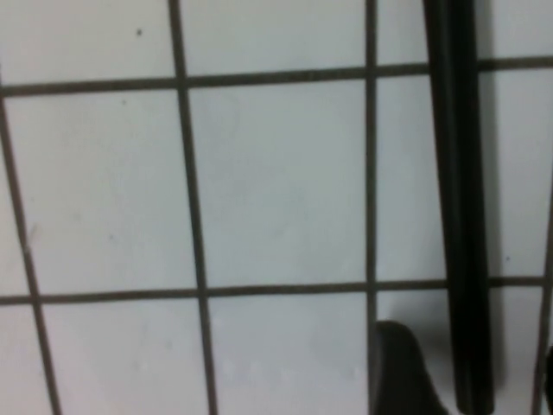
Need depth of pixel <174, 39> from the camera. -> 13.6 cm
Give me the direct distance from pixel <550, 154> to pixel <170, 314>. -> 11.7 cm
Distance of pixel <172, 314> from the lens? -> 16.0 cm
